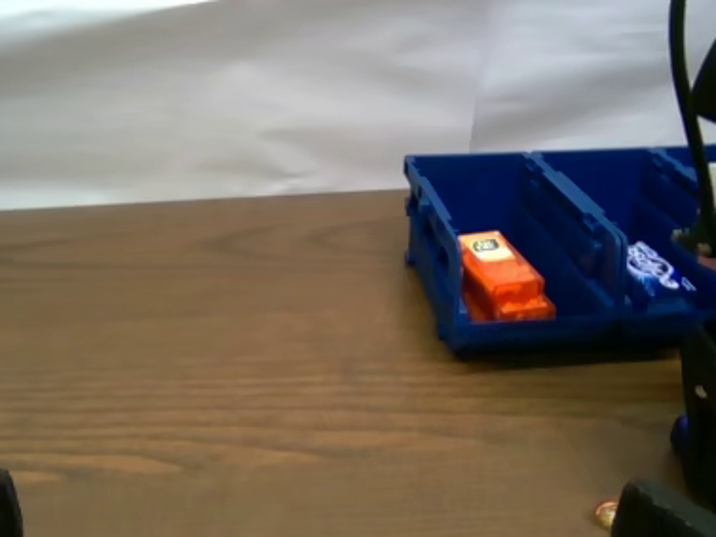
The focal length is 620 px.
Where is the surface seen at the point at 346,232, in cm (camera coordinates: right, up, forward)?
(-1.2, 3.2, 55.6)

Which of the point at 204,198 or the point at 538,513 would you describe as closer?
the point at 538,513

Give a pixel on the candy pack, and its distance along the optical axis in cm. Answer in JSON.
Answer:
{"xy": [504, 276], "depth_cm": 40.6}

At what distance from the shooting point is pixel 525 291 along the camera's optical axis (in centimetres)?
40.2

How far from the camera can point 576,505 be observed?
0.303 metres

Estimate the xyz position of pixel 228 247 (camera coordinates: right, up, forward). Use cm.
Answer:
(-11.3, 1.8, 52.7)

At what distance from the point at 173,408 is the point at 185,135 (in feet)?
1.035

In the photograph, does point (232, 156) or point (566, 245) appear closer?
point (566, 245)

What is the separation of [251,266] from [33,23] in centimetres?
28.7

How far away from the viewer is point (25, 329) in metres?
0.414

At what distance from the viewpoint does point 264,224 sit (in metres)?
0.566

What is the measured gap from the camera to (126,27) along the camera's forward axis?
525 millimetres

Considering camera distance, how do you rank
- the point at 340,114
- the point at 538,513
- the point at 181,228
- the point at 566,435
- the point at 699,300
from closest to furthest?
the point at 538,513 → the point at 566,435 → the point at 699,300 → the point at 181,228 → the point at 340,114

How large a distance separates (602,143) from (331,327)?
1.248 ft

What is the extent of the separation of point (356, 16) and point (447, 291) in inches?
11.38

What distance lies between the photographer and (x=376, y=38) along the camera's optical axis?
1.834ft

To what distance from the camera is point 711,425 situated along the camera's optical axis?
0.935 feet

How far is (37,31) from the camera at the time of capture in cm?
51.6
